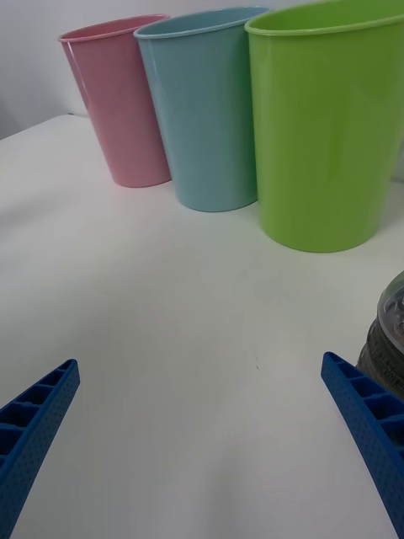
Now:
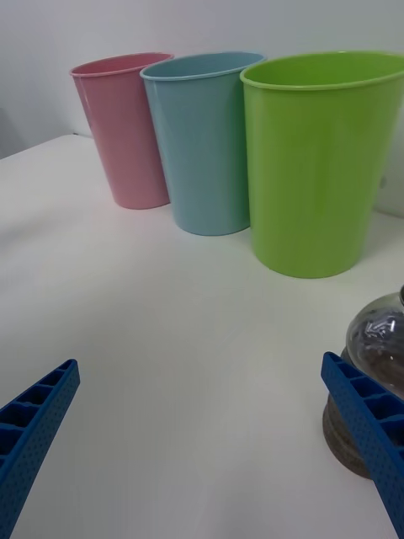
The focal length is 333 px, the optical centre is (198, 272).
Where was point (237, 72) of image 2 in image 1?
[241, 25]
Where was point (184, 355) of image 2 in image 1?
[191, 338]
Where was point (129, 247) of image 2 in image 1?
[129, 226]
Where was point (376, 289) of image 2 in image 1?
[396, 262]
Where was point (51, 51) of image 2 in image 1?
[41, 23]
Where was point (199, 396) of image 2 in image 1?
[208, 381]
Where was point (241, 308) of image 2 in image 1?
[251, 287]
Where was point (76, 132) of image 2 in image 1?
[71, 112]
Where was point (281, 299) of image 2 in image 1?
[293, 276]
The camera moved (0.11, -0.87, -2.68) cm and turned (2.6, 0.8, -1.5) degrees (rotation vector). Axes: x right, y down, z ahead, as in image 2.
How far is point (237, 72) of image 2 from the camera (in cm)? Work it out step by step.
Same point in image 1: (241, 25)
Lens distortion: too large to triangulate
Depth by eye ≈ 36.1 cm
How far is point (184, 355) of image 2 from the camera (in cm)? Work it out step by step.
Same point in image 1: (191, 338)
Lens distortion: small
Corrected for the turn = (191, 338) rotated by (-2.6, -0.8, 1.5) degrees = (184, 354)
Shift in y = 354 - 355 = -1 px, too small to triangulate
Depth by eye ≈ 34.6 cm
